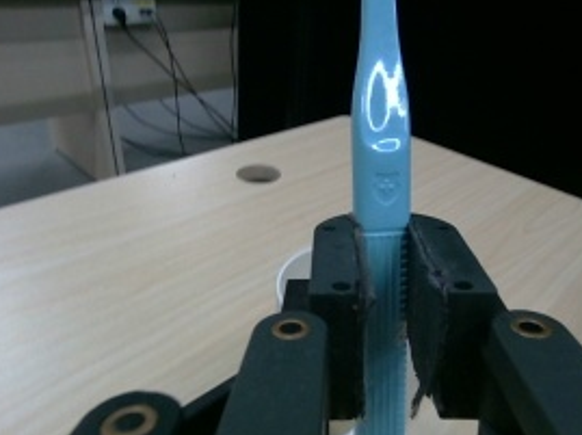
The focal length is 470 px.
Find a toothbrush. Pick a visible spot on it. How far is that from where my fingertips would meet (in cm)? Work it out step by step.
Where the fingertips would meet: pixel (384, 252), depth ≈ 11.4 cm
Toothbrush: pixel (379, 128), depth ≈ 9.3 cm
Ahead = object depth - fingertip depth = 9.3 - 11.4 = -2.1 cm
Right of the fingertips ≈ -0.3 cm
Down from the fingertips ≈ -2.6 cm
Straight-line distance = √(ahead² + right² + down²) = √((-2.1)² + (-0.3)² + (-2.6)²) = 3.4 cm
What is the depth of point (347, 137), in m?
0.636
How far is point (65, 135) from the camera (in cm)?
147.6
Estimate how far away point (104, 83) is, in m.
1.345
